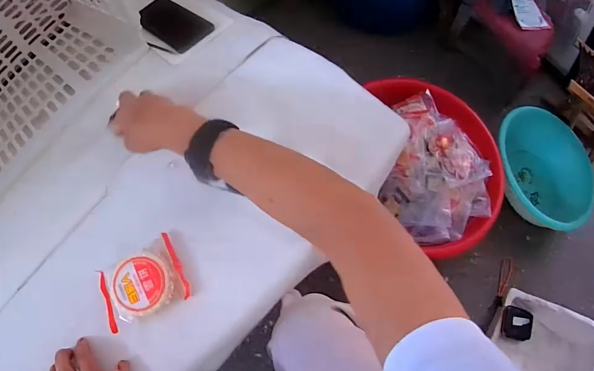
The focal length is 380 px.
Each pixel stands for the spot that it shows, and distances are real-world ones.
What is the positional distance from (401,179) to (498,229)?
0.386 metres

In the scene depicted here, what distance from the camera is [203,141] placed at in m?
0.365

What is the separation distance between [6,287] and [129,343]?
8.32 inches

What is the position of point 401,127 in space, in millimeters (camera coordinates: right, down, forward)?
(139, -74, 478)

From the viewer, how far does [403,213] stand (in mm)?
831

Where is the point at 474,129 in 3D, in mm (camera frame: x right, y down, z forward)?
(466, -143, 892)

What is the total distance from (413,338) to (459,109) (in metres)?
0.840

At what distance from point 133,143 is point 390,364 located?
0.349 metres

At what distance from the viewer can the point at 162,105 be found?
40.6 cm

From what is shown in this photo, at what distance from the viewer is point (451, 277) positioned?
2.948 ft

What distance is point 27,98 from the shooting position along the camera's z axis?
0.525 m

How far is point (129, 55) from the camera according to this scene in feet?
1.784

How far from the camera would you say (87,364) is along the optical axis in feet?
1.130

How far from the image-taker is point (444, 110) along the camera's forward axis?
933 millimetres

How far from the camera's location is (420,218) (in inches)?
32.34

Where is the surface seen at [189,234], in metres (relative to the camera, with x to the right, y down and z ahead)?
(-0.126, 0.059, 0.431)
